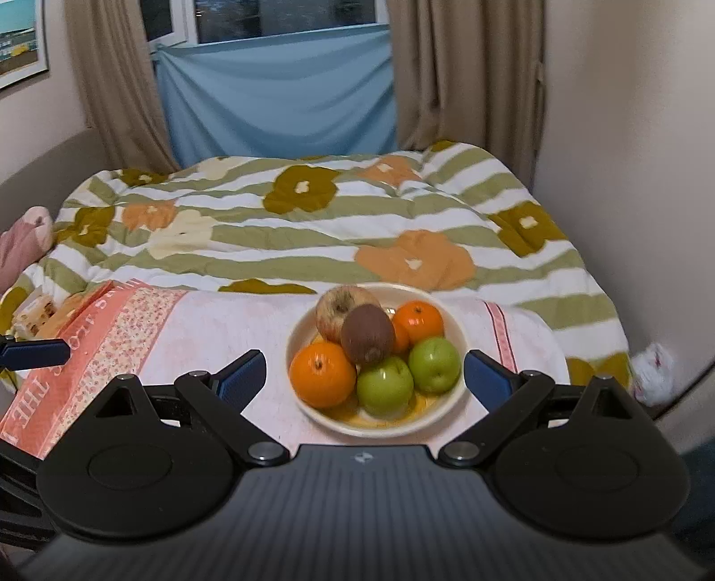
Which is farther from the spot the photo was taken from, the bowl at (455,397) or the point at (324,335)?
point at (324,335)
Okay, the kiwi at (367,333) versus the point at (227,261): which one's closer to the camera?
kiwi at (367,333)
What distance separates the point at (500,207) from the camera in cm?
95.4
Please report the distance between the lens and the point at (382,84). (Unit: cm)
132.4
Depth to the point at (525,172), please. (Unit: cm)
132.8
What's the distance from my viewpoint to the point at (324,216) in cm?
92.2
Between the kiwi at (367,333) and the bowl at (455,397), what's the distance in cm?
10.4
